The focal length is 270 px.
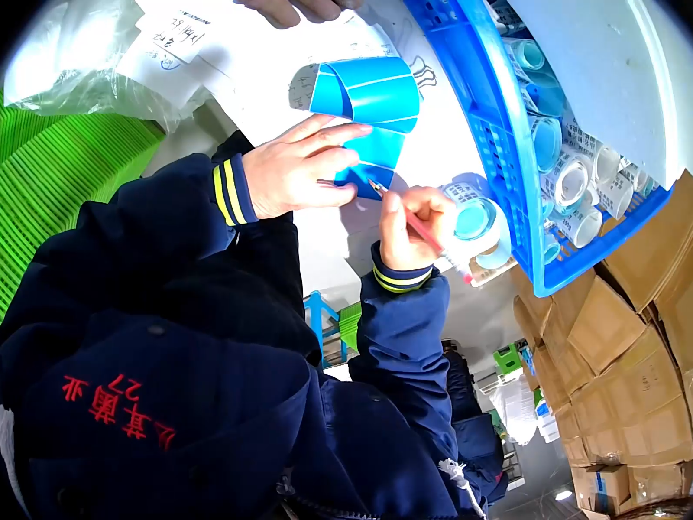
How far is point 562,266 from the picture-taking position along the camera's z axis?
0.951 feet

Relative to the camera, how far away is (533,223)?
0.208m

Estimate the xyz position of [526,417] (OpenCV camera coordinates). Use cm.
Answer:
(213.5, 183.8, 218.7)

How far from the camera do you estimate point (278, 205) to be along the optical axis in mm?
228

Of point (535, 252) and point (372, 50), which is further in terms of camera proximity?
point (535, 252)

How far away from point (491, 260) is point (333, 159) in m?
0.285

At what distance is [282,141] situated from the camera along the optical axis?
0.225 meters

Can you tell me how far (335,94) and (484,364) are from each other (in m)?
2.901

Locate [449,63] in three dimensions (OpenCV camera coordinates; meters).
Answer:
(0.095, -0.190, 0.189)

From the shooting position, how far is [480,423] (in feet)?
4.266

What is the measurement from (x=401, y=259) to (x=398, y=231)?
0.033 metres

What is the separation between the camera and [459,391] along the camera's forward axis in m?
1.510

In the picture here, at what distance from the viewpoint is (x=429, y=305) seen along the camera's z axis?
0.280 meters

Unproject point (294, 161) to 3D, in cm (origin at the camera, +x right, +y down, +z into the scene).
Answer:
(-4.5, -8.6, 21.6)

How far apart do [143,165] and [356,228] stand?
3.130 ft

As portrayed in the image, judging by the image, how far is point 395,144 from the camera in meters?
0.255

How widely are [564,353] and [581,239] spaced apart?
1.108 m

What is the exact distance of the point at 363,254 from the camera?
341 mm

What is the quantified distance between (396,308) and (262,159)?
7.87 inches
